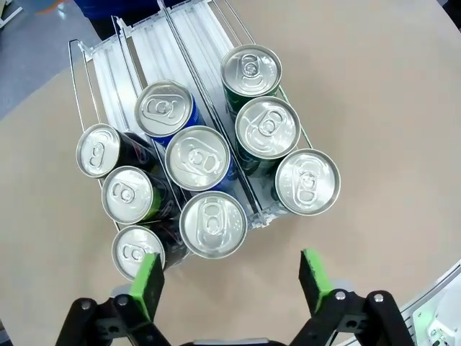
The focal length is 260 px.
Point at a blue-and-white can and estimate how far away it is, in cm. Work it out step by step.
Position in the image: (199, 161)
Edge pixels: (165, 159), (231, 157)
Apparent size = √((231 - 165)² + (159 - 157)²) = 66 px
True size ≈ 5.2 cm
Distance = focal length × true size / apparent size = 260 × 5.2 / 66 = 20.5 cm
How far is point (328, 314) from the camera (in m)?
0.08
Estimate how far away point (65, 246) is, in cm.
34.1
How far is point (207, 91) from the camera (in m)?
0.35
